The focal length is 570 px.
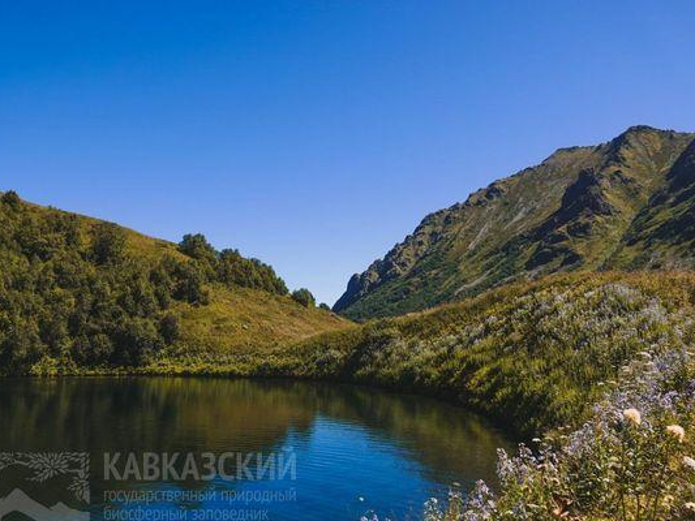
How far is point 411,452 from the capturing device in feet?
103

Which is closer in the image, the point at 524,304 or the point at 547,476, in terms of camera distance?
the point at 547,476

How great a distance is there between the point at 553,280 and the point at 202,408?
38347mm

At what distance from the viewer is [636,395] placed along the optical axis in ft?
58.2

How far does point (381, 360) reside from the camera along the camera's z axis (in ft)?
240

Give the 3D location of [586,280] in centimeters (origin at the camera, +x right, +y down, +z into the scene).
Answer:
(2213, 189, 5325)

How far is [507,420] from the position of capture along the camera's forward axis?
37582 millimetres

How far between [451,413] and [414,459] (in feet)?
49.7

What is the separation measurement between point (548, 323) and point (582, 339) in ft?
19.8

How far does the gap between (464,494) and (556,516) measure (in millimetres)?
11663

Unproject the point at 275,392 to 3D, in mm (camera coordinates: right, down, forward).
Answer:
(-8478, 15644, 66952)

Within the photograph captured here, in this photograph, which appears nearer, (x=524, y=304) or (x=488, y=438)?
(x=488, y=438)

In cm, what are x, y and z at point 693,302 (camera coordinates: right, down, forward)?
(2098, 258, 3500)

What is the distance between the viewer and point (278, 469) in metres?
28.3

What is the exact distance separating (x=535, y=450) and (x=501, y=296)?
4097cm

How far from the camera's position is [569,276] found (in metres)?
58.1

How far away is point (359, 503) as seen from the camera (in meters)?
22.7

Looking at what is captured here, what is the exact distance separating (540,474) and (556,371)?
78.0 ft

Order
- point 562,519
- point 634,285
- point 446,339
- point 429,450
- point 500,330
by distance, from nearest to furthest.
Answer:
1. point 562,519
2. point 429,450
3. point 634,285
4. point 500,330
5. point 446,339

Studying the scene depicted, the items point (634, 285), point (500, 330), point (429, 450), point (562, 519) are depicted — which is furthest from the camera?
point (500, 330)

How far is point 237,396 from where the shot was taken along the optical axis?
6293cm

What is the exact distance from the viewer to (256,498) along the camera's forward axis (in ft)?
77.6
